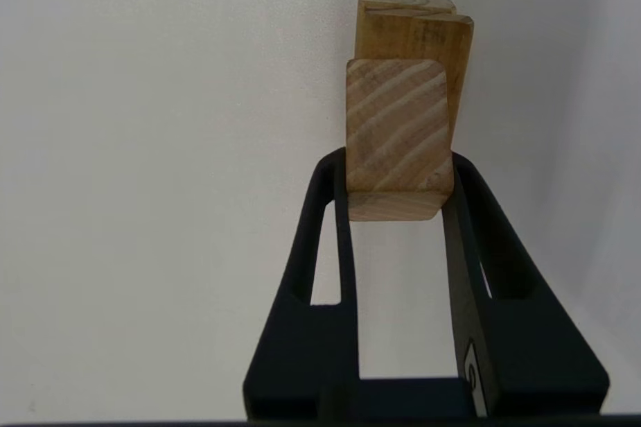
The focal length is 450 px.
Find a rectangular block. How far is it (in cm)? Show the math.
Position in the image: (400, 168)
Opposite edges: (346, 139), (448, 139)
Size in the image = 448 − 346 = 102 px
Real size ≈ 2.5 cm
Depth = focal length × real size / size in the image = 450 × 2.5 / 102 = 11.0 cm
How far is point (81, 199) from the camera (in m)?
0.21
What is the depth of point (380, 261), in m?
0.21
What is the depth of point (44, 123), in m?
0.19
